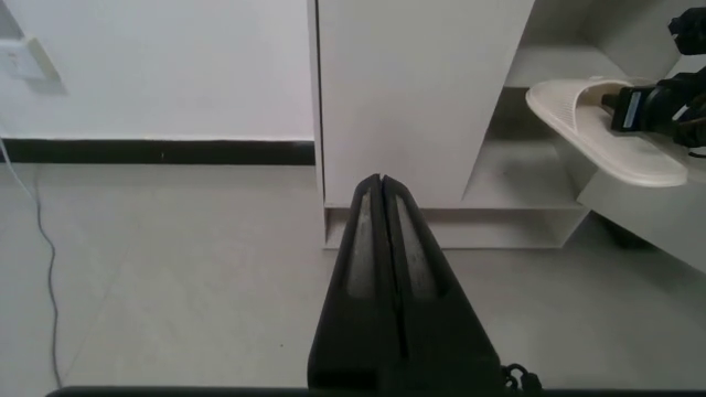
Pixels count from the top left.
What's the depth to the point at (268, 224)? 839 mm.
I want to know how far the point at (109, 271) is from the camera. 752 mm.
Calculate the distance from the point at (268, 224) to the point at (539, 139). 661 mm.
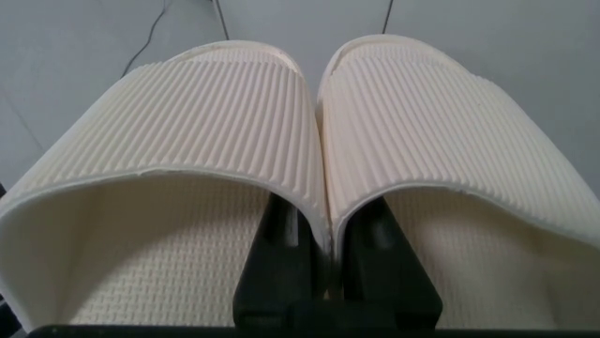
What's the depth to the point at (113, 40)? 1030 mm.
I want to know how far the point at (85, 84) is from the camera. 961 mm.
Calculate the distance from the point at (76, 14) to the point at (123, 58). 323 mm.
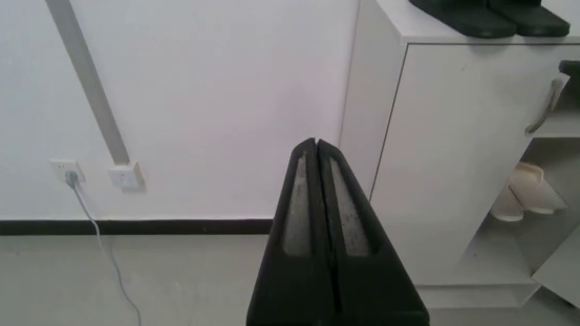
What's the depth to the point at (79, 7)? 709 mm.
I want to know how far the point at (463, 171) is from the camera. 656 mm.
Calculate the distance from the point at (463, 171) to the point at (384, 145). 186 mm.
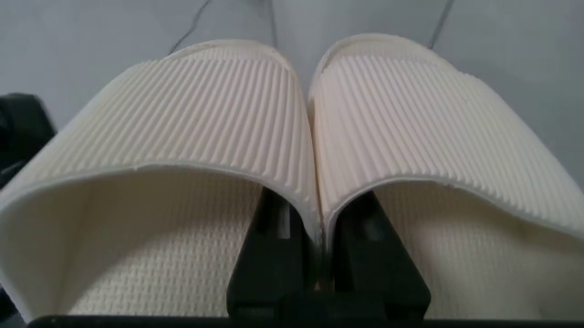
What's the depth to the point at (577, 17)? 168 mm.
I want to know how far the point at (320, 42) is from the camera. 394 mm.
Calculate the distance from the point at (512, 89) to the point at (577, 17). 58 mm.
